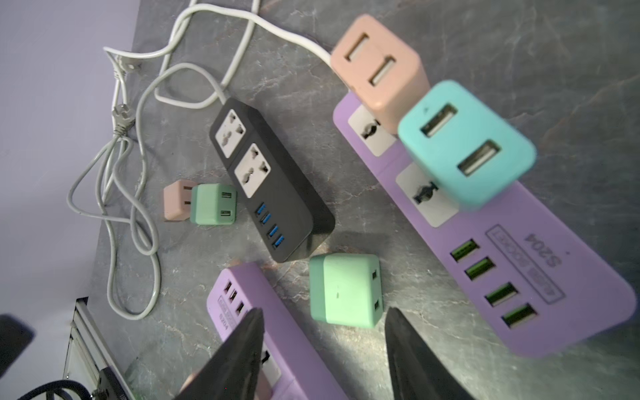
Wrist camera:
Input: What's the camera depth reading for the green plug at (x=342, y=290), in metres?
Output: 0.147 m.
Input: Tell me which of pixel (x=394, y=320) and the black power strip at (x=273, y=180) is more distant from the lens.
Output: The black power strip at (x=273, y=180).
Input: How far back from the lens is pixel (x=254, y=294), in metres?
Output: 0.193 m.
